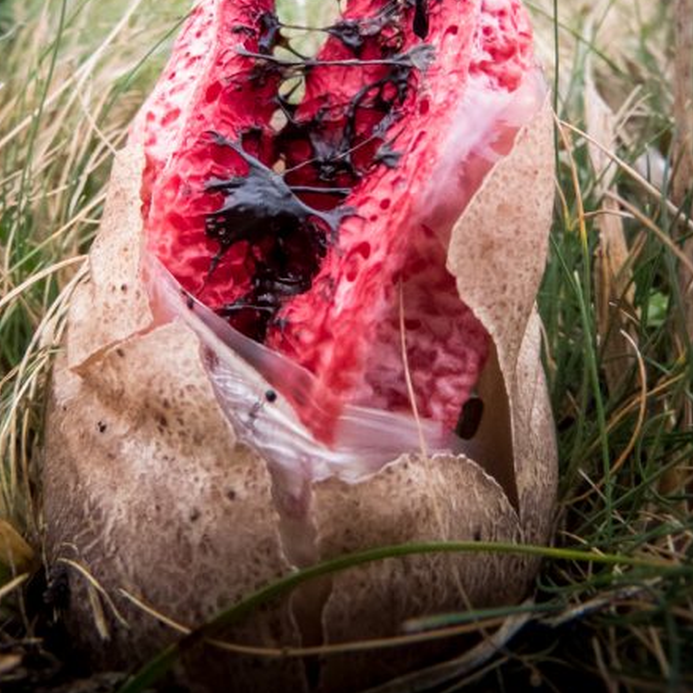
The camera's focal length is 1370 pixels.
Prompt: How far from the camera would you say pixel (203, 138) is? Round it. Reply in plain English.
Response: About 14 cm from the camera.

Prompt: Estimate depth: the cracked egg shell of fungus at (225, 499). Round it. Reply in plain English.
Response: That's 13 cm.

Prompt: From this vantage point, how far off is the red fungal arm at (407, 217)? Round it. Reply in plain English.
Response: About 13 cm.

Prompt: What's the range from the camera to the translucent membrane at (287, 382)? Round it. Reply in plain English.
Response: 13 cm.

Prompt: Work out how far pixel (344, 500) is from the camera's viewpoint. Round it. Reply in plain English.
Response: It's about 12 cm away.

Prompt: What's the depth to pixel (478, 95)? Round it. Reply in plain English.
Response: Its depth is about 13 cm.

Prompt: Tell me how far into the scene pixel (151, 515) sits, measured from the camera. Round it. Reply in plain English.
Response: 13 cm, roughly.

Prompt: In the actual world, pixel (203, 138) is how far from the red fungal arm at (407, 217)? Round it. Reply in plain English.
Response: The distance is about 2 cm.

